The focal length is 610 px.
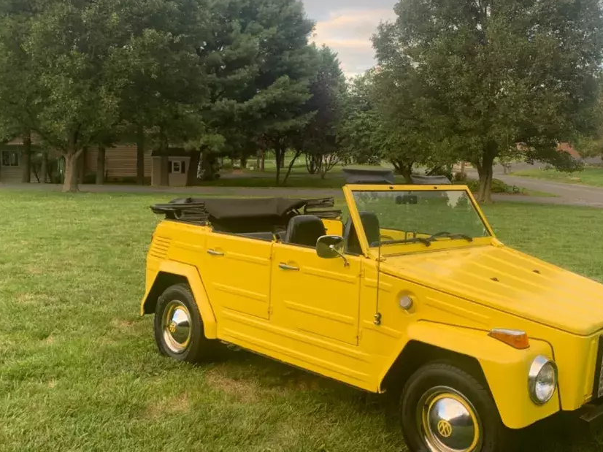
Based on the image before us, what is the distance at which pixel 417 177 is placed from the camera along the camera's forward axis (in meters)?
5.66

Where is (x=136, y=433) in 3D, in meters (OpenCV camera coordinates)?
(-1.11, 1.39, 4.30)

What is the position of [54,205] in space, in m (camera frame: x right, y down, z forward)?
(-7.62, -0.66, 19.40)

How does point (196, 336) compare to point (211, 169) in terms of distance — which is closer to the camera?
point (196, 336)

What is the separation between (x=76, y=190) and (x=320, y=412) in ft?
77.6

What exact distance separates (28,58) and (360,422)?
869 inches

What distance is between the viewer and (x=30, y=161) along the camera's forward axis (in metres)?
37.1

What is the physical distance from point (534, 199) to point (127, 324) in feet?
80.6

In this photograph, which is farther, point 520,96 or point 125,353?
point 520,96

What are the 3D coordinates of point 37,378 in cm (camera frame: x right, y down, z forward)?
(-216, 125, 527)

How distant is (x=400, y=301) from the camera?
3.96 metres

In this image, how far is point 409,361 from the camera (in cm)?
405

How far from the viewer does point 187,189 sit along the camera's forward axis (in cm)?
3078

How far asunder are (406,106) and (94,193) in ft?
43.4

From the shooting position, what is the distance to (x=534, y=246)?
1282cm

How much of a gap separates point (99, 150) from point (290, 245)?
109ft

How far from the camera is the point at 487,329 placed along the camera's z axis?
3627 mm

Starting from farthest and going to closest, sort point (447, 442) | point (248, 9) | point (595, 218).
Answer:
point (248, 9) → point (595, 218) → point (447, 442)

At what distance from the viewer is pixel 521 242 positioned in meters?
13.4

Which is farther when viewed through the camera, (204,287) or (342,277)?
(204,287)

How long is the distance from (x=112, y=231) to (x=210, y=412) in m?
9.88

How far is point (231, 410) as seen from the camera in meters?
4.65

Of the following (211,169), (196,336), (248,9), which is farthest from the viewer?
(211,169)
